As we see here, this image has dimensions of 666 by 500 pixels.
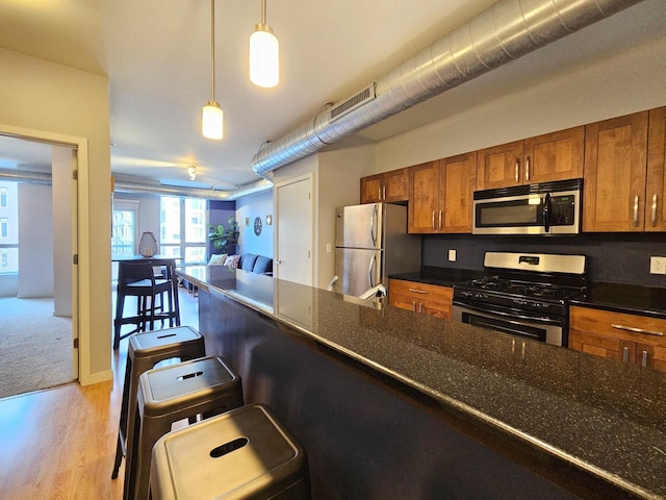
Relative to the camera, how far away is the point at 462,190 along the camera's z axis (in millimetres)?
2898

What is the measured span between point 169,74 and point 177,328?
202 centimetres

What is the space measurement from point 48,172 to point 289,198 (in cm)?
493

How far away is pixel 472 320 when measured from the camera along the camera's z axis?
7.98ft

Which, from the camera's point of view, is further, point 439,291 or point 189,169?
point 189,169

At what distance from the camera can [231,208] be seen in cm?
882

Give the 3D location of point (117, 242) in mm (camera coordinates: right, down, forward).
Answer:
(-5365, -194, 7703)

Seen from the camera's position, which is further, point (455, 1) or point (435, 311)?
point (435, 311)

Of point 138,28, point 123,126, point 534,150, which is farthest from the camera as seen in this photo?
point 123,126

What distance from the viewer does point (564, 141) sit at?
7.43 feet

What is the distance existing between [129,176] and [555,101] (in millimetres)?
7297

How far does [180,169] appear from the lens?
19.2 ft

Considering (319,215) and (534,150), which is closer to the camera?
(534,150)

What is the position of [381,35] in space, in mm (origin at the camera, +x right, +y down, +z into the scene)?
(308, -1363, 1976)

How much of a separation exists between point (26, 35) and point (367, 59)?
2.27 meters

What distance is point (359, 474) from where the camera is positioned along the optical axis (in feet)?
2.86

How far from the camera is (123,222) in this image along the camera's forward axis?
25.5 feet

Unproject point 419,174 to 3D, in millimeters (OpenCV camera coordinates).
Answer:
(913, -792, 3256)

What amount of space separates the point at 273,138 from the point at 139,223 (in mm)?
5709

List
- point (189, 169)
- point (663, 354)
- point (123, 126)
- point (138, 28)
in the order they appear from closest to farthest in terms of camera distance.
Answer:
point (663, 354) < point (138, 28) < point (123, 126) < point (189, 169)

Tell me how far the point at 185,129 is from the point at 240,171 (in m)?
2.30

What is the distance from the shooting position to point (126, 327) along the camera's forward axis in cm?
429

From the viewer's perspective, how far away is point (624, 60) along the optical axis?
212cm
